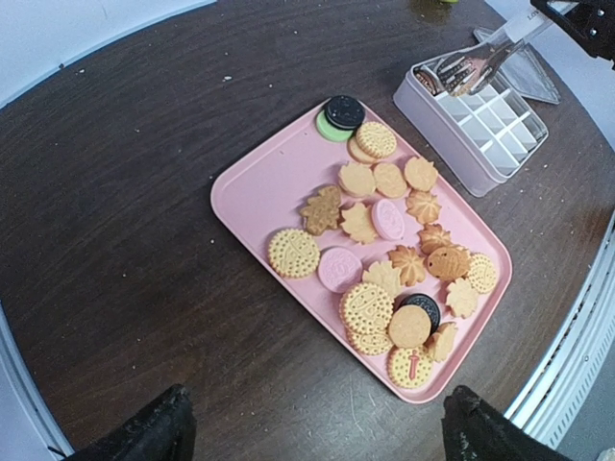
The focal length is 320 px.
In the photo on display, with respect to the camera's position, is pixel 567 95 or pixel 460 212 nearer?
pixel 460 212

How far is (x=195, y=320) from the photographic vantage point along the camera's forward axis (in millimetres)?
272

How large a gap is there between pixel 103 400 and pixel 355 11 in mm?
639

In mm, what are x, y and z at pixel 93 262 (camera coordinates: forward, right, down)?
(264, -216, 22)

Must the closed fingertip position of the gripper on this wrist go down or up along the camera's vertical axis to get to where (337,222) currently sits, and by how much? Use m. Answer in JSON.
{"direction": "up", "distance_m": 0.071}

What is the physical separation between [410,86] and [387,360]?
31.4 cm

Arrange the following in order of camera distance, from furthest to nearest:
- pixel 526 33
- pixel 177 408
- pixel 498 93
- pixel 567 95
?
pixel 567 95 > pixel 498 93 > pixel 526 33 > pixel 177 408

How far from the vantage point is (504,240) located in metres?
0.370

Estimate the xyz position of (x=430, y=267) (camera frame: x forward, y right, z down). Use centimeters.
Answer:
(32.3, 11.9, 2.8)

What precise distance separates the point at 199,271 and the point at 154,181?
0.353ft

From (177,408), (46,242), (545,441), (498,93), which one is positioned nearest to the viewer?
(177,408)

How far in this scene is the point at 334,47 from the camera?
410 mm

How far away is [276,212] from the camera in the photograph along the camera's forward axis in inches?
12.39

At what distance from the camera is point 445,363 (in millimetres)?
303

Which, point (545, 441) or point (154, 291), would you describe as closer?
point (154, 291)

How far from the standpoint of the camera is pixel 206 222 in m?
0.300

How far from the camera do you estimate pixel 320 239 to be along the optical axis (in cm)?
31.4

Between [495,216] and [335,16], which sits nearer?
[495,216]

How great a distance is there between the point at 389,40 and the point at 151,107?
37.0cm

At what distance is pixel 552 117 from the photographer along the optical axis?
19.53 inches

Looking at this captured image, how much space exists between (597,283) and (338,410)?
473mm

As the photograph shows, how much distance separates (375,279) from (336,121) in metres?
0.175

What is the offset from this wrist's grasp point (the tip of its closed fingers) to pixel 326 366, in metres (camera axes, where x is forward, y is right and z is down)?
(0.190, 0.008, 0.063)

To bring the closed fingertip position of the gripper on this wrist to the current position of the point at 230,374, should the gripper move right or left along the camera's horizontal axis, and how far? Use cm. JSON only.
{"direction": "left", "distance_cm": 7.7}

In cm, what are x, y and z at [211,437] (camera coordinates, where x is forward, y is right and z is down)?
(24.2, -9.3, 17.6)

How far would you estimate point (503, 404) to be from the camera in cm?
30.5

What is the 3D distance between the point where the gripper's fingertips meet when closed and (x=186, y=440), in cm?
4.5
